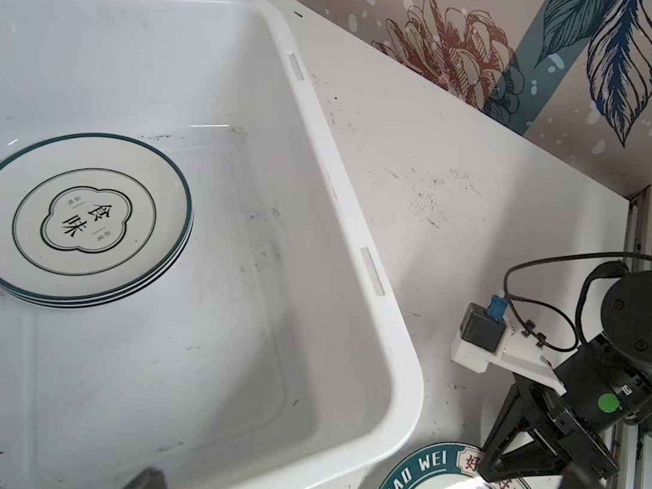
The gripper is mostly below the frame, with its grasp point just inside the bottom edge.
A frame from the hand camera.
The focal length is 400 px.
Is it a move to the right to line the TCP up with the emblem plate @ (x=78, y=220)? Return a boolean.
false

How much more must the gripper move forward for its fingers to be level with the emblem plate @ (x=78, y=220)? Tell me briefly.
30.0 centimetres more.

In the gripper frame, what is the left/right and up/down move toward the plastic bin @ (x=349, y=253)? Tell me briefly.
Go 0.4 centimetres left and 4.1 centimetres down.

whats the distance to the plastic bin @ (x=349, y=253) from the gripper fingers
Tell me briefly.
I estimate 20.2 centimetres.

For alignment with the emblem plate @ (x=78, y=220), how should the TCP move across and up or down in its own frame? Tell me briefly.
Shift 26.5 centimetres left and 5.7 centimetres down.

